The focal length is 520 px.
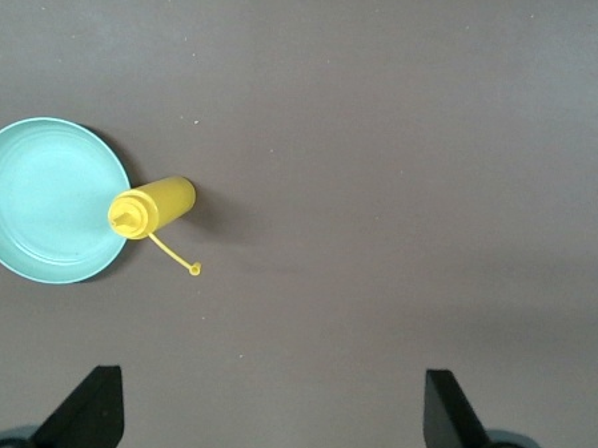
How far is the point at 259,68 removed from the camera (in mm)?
584

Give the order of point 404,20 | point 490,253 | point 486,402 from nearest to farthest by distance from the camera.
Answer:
point 404,20 < point 490,253 < point 486,402

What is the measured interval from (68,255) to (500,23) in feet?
1.892

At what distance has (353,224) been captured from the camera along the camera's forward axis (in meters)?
0.612

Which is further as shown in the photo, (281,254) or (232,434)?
(232,434)

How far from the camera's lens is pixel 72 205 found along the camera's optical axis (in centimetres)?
62.7

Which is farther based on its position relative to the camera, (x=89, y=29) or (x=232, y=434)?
(x=232, y=434)

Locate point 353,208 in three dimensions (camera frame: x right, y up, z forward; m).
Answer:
(0.065, 0.019, 0.608)

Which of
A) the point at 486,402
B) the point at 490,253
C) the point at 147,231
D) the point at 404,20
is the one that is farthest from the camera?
the point at 486,402

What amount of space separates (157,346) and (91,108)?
305mm

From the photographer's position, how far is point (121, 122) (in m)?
0.609

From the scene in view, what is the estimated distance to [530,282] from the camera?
612mm

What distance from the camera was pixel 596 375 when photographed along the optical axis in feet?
2.066

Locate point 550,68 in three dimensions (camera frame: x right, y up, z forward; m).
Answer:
(0.284, 0.176, 0.562)

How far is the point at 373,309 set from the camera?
0.632 metres

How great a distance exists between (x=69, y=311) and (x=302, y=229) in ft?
1.036

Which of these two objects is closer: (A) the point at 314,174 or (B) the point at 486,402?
(A) the point at 314,174

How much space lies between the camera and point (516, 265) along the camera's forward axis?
60.9 cm

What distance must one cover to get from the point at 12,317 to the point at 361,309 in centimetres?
44.4

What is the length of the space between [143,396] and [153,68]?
0.415 m

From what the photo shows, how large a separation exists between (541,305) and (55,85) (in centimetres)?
63.7

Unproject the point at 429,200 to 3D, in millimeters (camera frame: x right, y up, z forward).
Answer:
(153, 28, 600)

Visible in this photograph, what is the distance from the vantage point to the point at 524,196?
1.942 ft
